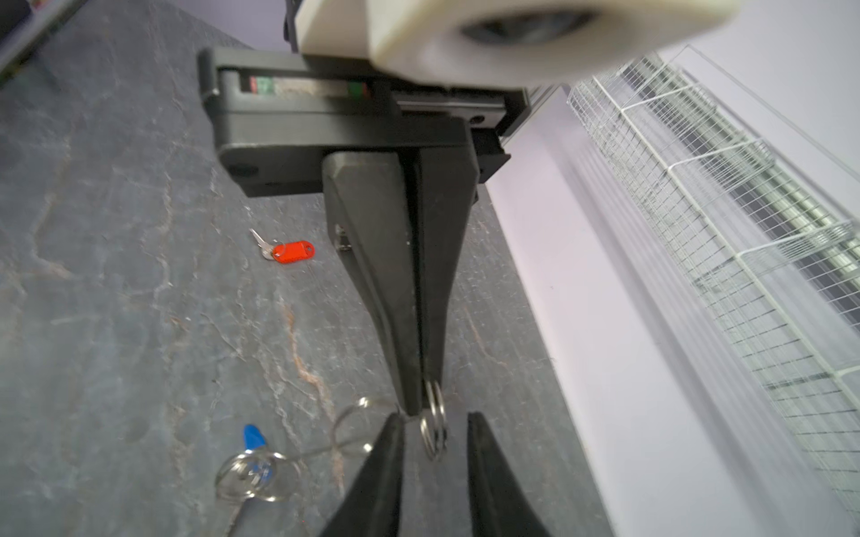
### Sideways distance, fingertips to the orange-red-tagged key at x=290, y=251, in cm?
16.1 cm left, roughly.

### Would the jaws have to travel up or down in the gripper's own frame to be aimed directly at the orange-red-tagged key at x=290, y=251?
It's down in the gripper's frame.

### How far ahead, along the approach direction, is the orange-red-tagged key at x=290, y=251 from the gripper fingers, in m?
0.251 m along the approach axis.

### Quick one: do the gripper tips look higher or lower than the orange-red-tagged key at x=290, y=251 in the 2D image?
In the 2D image, the gripper tips appear lower than the orange-red-tagged key at x=290, y=251.

